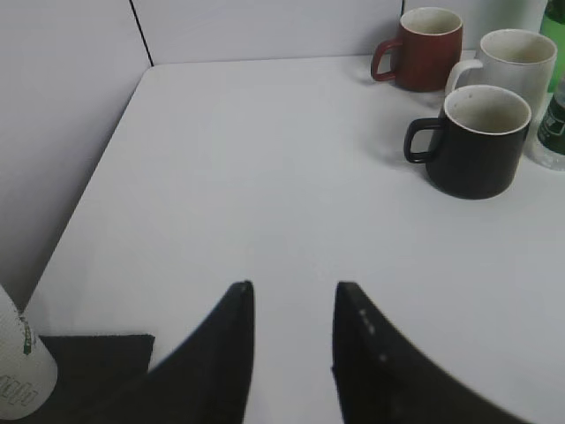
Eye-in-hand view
(1) Give the depth of the black cup relative to the camera.
Solution: about 40.3 cm
(2) the point at 307,329 further than 70 cm from cam
Return a boolean.
Solution: false
(3) i need the depth for the point at 107,215
Solution: about 48.0 cm
